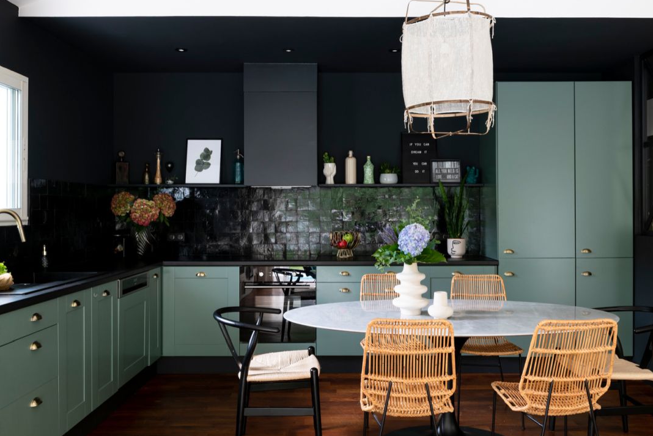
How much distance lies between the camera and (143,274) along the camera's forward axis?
181 inches

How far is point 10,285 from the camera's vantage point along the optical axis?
3.12 metres

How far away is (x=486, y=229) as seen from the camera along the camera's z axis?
214 inches

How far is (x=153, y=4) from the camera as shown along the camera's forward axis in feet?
13.4

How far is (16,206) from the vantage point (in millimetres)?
4033

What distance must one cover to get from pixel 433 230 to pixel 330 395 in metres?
1.93

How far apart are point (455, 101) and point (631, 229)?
309 centimetres

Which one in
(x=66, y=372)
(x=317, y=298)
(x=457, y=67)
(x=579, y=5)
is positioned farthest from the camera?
(x=317, y=298)

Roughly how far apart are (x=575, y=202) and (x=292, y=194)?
2.44m

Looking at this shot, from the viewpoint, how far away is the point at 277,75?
5.27 meters

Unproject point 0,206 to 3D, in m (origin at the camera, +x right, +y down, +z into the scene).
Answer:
(-2.03, -0.07, 3.89)

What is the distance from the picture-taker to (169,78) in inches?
226

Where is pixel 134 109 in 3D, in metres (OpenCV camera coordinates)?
(-1.77, -1.00, 5.73)

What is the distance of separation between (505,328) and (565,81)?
3.10 m

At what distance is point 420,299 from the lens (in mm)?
3248

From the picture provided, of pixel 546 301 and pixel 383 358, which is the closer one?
pixel 383 358

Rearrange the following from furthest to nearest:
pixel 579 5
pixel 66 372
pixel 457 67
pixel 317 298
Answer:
pixel 317 298
pixel 579 5
pixel 66 372
pixel 457 67

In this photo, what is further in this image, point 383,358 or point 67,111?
point 67,111

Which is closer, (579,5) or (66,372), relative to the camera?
(66,372)

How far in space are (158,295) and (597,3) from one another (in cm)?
387

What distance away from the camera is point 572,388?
2795 mm

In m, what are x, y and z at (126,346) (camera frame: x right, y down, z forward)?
(-1.37, 0.88, 4.27)

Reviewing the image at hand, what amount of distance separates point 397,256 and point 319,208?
249 centimetres
